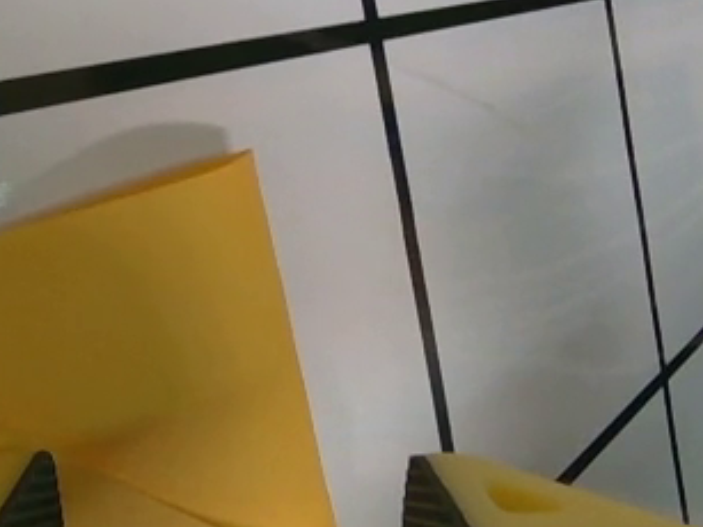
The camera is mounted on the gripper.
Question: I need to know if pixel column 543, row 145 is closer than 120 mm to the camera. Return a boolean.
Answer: false

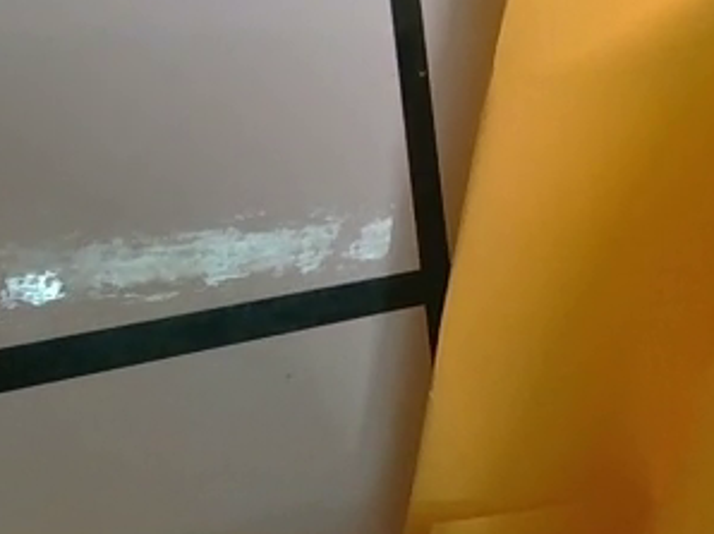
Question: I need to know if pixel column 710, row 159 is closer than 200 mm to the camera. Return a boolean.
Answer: true

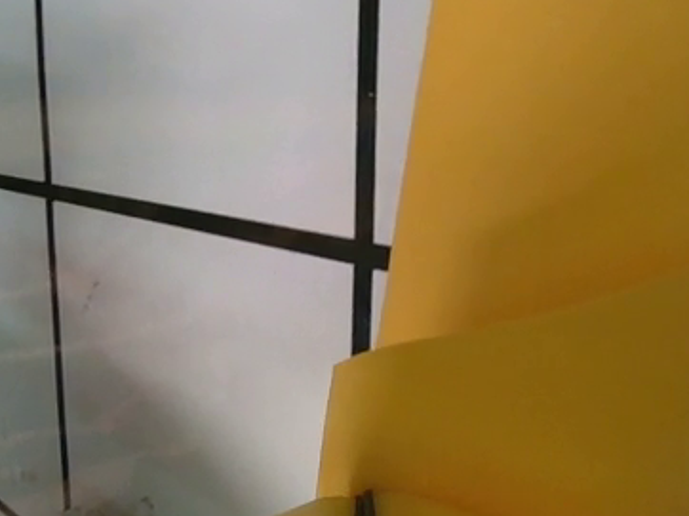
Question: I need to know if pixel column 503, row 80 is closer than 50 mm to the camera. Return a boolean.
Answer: false

